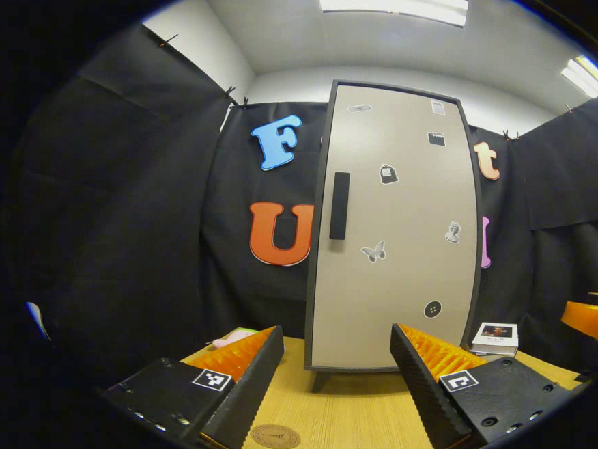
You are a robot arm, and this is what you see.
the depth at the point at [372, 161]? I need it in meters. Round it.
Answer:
0.43 m
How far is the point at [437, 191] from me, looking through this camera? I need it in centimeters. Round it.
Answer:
39 cm
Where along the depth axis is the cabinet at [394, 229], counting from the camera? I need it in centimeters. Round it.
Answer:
40 cm
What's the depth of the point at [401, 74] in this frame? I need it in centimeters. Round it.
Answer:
122 cm
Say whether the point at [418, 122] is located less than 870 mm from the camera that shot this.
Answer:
Yep
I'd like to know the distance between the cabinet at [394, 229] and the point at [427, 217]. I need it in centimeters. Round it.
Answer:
8 cm
